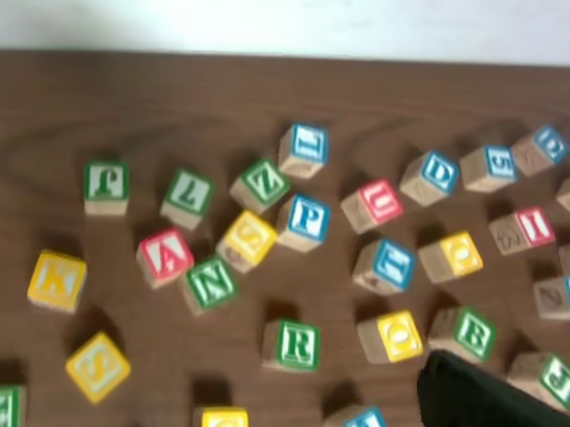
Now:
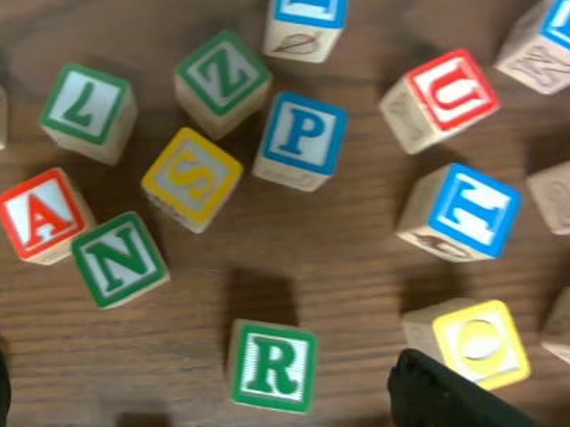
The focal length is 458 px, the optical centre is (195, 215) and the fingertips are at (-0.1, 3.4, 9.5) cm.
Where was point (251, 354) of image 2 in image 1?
[286, 338]
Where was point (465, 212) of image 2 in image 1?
[390, 265]
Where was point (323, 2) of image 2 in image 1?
[316, 148]
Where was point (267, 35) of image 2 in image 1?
[284, 162]
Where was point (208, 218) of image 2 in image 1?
[258, 262]
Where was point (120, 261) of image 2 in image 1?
[213, 284]
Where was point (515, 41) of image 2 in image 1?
[408, 176]
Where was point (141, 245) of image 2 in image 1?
[225, 275]
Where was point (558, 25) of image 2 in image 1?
[428, 172]
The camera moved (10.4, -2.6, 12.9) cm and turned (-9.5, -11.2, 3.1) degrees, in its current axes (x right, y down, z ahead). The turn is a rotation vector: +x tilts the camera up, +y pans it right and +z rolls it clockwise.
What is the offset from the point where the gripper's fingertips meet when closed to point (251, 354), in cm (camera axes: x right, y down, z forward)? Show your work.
Same point in image 1: (286, 338)
Lens distortion: small
With the camera's turn undone = (286, 338) rotated by (9.5, 11.2, -3.1) degrees = (385, 256)
Shift in x = 385 − 251 = 134 px
Pixels from centre = 385 − 195 = 190 px
Depth = (focal length × move right − pixels from centre × move ahead) / shift = (458 × 10.4 − 190 × 12.9) / 134 = (4763.2 − 2451) / 134 = 2312.2 / 134 = 17.3 cm
Right of the camera = (x − centre x) × depth / focal length = (251 − 195) × 17.3 / 458 = 2.1 cm
Down from the camera = (y − centre y) × depth / focal length = (354 − 215) × 17.3 / 458 = 5.3 cm
From the fingertips = (right, down, depth) − fingertips = (2.1, 5.3, 17.3) − (-0.1, 3.4, 9.5) = (2.2, 1.9, 7.8) cm
Between the fingers? no
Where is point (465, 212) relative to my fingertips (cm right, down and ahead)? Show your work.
Same point in image 1: (390, 265)
Lens distortion: small
With the camera's turn undone = (390, 265) rotated by (9.5, 11.2, -3.1) degrees = (507, 176)
Shift in x = 507 − 465 = 42 px
Pixels from centre = 507 − 195 = 312 px
Depth = (focal length × move right − pixels from centre × move ahead) / shift = (458 × 10.4 − 312 × 12.9) / 42 = (4763.2 − 4024.8) / 42 = 738.4 / 42 = 17.6 cm
Right of the camera = (x − centre x) × depth / focal length = (465 − 195) × 17.6 / 458 = 10.4 cm
Down from the camera = (y − centre y) × depth / focal length = (212 − 215) × 17.6 / 458 = -0.1 cm
From the fingertips = (right, down, depth) − fingertips = (10.4, -0.1, 17.6) − (-0.1, 3.4, 9.5) = (10.5, -3.5, 8.1) cm
Between the fingers? no
